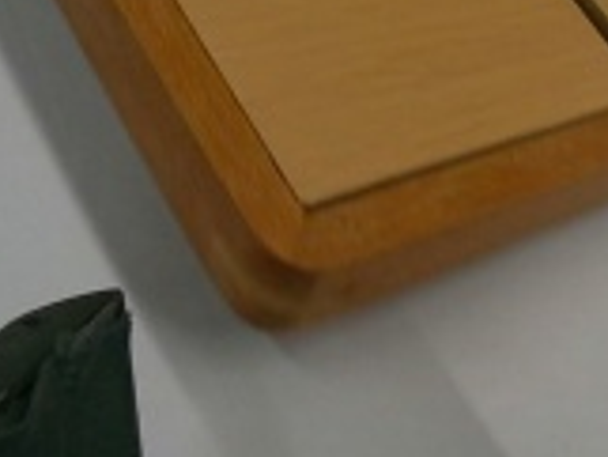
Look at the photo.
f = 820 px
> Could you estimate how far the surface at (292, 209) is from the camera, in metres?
0.122
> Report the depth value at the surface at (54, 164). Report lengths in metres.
0.144
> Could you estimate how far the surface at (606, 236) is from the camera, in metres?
0.160
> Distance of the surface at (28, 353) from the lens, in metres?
0.079
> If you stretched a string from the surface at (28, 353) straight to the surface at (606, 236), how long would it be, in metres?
0.118
